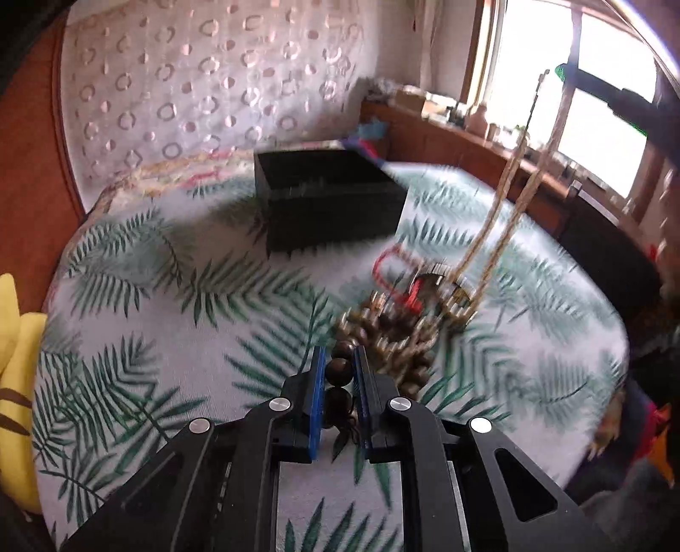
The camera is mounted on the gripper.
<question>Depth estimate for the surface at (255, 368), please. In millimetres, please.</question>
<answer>150 mm</answer>
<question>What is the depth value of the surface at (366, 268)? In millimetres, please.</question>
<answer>223 mm</answer>
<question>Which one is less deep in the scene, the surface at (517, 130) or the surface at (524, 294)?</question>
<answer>the surface at (524, 294)</answer>
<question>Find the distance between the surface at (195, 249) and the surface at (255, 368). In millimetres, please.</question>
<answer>138 mm</answer>
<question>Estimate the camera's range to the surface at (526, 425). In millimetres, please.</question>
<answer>132 mm</answer>
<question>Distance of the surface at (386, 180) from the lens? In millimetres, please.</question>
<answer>249 mm</answer>
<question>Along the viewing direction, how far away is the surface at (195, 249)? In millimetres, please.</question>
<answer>218 mm</answer>
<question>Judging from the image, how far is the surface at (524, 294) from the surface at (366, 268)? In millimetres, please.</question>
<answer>175 mm</answer>
